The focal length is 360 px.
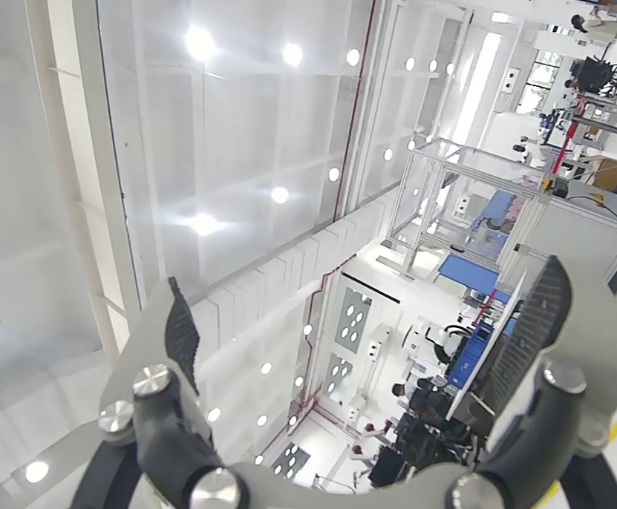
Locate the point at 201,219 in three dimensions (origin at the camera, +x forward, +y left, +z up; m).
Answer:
(4.020, 1.158, 0.388)

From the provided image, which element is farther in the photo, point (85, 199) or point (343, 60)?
point (343, 60)

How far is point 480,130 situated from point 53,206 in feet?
22.91

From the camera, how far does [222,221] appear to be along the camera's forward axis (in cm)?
435.7

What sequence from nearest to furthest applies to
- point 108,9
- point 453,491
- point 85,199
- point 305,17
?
1. point 453,491
2. point 108,9
3. point 85,199
4. point 305,17

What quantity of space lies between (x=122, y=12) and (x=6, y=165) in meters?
1.40

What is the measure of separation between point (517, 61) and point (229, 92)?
5.50m

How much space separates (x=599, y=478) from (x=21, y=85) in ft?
11.41

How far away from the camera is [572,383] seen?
0.08m

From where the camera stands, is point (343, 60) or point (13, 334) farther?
point (343, 60)

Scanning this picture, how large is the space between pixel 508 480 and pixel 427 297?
6.31m

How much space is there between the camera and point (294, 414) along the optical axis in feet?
25.43

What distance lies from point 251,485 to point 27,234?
375.4 centimetres

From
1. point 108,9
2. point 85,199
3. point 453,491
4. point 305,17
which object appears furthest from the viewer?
point 305,17

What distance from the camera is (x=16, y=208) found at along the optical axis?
2.86 m

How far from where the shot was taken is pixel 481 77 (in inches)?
259.44

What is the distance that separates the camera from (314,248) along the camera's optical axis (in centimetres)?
549.5

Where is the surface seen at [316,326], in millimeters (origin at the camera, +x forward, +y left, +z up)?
(7280, -200, -1454)

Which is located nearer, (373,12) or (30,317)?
(30,317)

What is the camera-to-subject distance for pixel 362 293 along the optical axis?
6.82 metres

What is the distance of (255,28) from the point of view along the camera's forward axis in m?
3.70

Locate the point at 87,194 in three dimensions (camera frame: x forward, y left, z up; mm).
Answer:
(2833, 1697, 463)

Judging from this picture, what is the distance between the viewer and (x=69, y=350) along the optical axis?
3.67 meters
